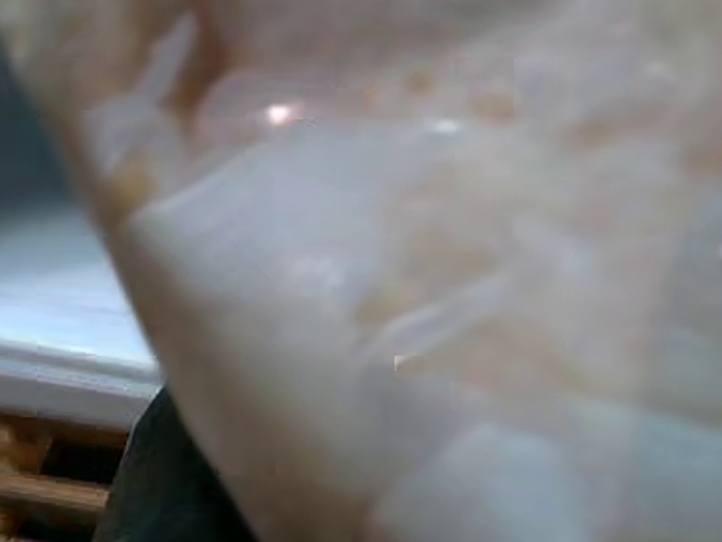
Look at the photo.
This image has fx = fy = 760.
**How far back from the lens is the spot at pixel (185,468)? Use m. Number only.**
0.066

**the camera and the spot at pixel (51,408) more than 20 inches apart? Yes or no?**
no

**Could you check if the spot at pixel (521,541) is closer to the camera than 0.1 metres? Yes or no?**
yes

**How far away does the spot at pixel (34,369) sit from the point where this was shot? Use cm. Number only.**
30.5

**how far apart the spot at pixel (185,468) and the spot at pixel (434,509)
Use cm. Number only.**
2.2

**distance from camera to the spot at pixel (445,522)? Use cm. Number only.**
6.7

